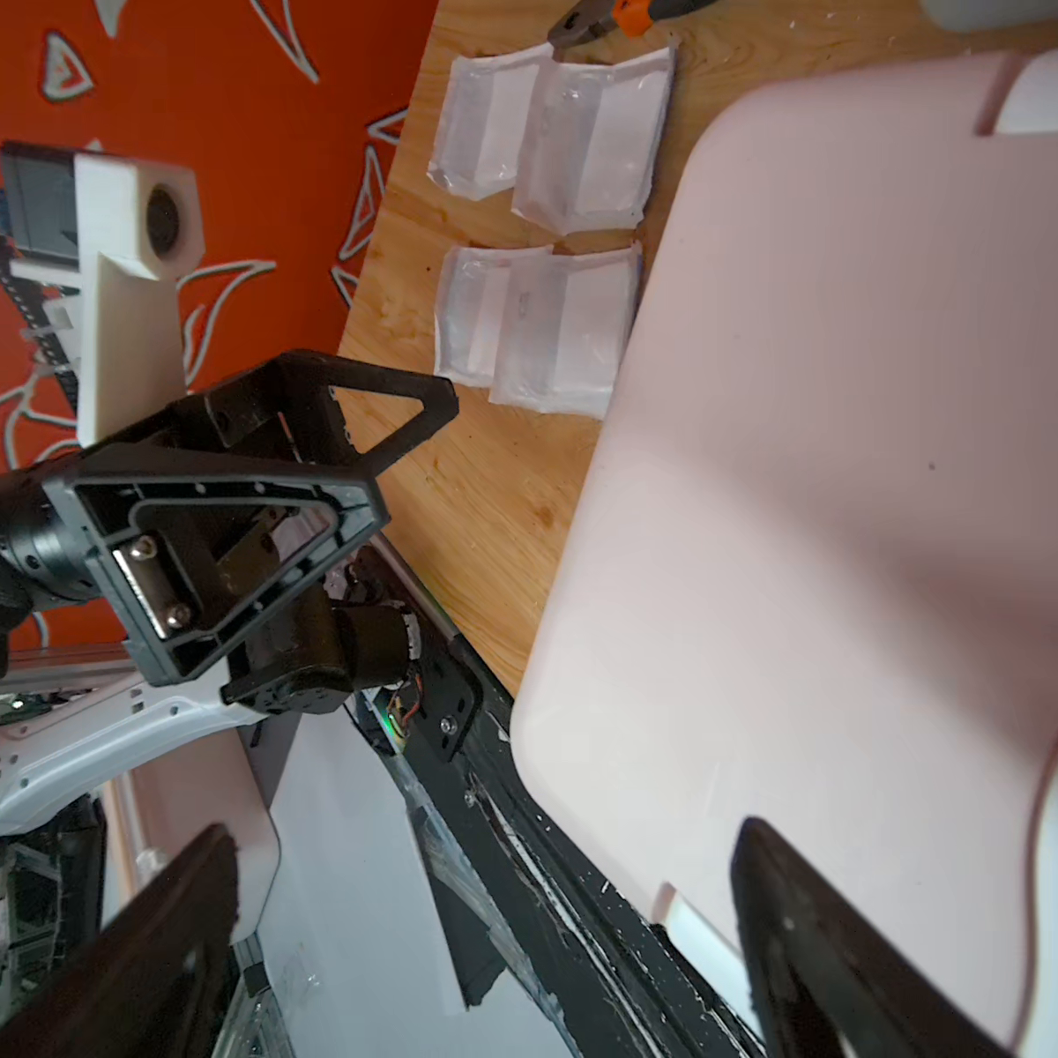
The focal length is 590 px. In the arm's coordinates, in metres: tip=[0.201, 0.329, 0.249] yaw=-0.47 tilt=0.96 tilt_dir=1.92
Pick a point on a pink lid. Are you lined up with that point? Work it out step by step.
Pink lid: pixel (895, 458)
Spot straight below the gripper: (720, 763)
Error right in the picture ≈ 0.043 m
Error up in the picture ≈ 0.066 m
Picture right, in the arm's axes = (cos(yaw), sin(yaw)) = (cos(-0.47), sin(-0.47)) = (0.892, -0.453)
Picture up, in the arm's axes = (-sin(yaw), cos(yaw)) = (0.453, 0.892)
Move = error right * picture right + error up * picture up = 0.043 * (0.892, -0.453) + 0.066 * (0.453, 0.892) = (0.068, 0.039) m
New position = tip + move = (0.201, 0.329) + (0.068, 0.039) = (0.269, 0.368) m
Distance to move = sqrt(0.068^2 + 0.039^2) = 0.078 m
Lined up (within 0.02 m)? 0.078 >= 0.02, so no
